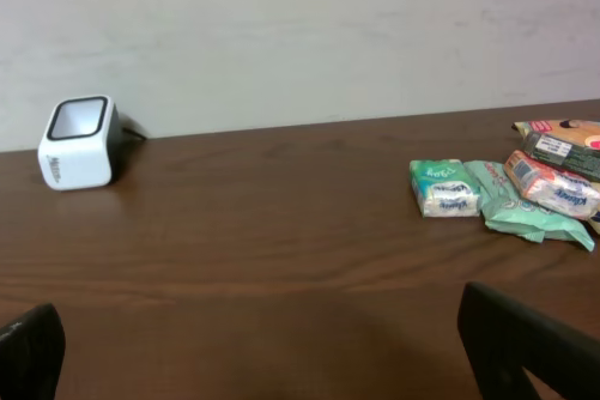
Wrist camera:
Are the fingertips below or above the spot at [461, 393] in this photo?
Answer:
Above
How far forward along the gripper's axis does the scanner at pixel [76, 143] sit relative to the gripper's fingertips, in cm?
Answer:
About 36.4 centimeters
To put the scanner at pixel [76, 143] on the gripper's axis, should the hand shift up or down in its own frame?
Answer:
Down
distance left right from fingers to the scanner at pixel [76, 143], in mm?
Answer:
207 millimeters left
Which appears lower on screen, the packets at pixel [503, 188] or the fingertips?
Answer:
The fingertips
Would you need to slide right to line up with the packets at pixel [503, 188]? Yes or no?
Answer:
Yes
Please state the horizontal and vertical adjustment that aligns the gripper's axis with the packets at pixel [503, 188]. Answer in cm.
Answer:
24.2 centimeters right and 8.4 centimeters down
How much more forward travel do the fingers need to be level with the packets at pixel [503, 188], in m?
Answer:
About 0.266 meters
